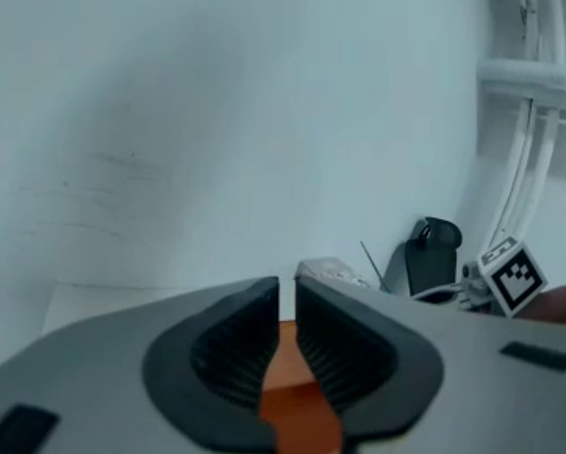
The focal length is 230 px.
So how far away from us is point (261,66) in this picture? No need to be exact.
41cm.
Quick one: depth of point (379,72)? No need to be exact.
58cm.
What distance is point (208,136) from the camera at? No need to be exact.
43cm.
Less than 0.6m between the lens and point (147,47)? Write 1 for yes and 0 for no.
1
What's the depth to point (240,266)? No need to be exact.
64cm.
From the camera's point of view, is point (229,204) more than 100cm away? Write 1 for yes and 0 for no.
0
